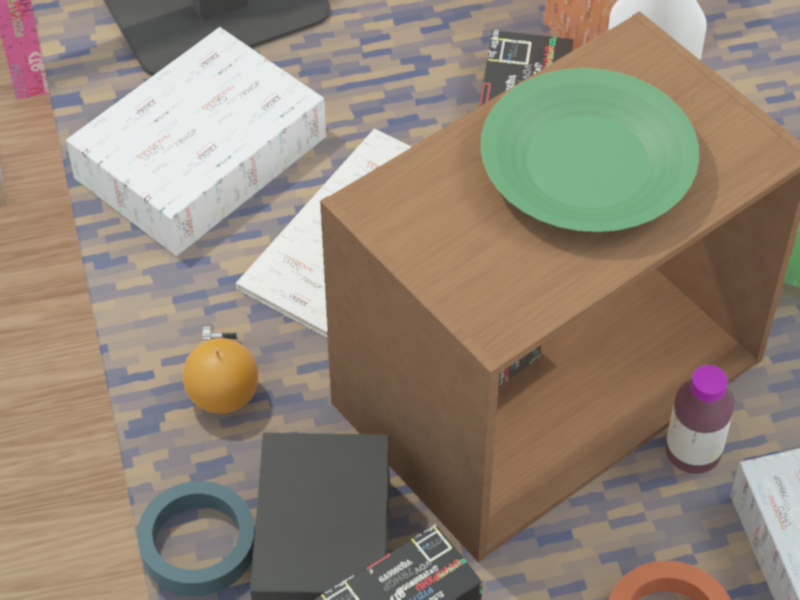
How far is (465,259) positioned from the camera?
1445 mm

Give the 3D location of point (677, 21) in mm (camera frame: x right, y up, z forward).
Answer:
(248, 249, 1649)

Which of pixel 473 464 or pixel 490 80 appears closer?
pixel 473 464

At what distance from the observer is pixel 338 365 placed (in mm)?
1645

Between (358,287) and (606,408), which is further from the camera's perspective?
(606,408)

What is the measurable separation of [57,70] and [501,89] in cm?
47.8

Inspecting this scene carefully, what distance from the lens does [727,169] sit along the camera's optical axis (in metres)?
1.501

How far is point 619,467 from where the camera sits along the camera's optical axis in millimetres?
1672

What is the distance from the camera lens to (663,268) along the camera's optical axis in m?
1.786

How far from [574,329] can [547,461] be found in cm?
15.1

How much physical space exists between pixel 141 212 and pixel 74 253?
1148 mm

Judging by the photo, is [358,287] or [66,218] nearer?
[358,287]

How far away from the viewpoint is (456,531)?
5.306ft

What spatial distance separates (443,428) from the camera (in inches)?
59.71

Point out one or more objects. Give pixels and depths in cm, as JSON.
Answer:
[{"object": "bolt", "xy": [219, 335], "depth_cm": 174.6}]

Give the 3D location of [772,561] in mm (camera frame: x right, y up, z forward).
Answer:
(318, -223, 1574)

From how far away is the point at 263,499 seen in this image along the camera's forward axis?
156.1 cm

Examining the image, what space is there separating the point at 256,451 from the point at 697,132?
0.494 m
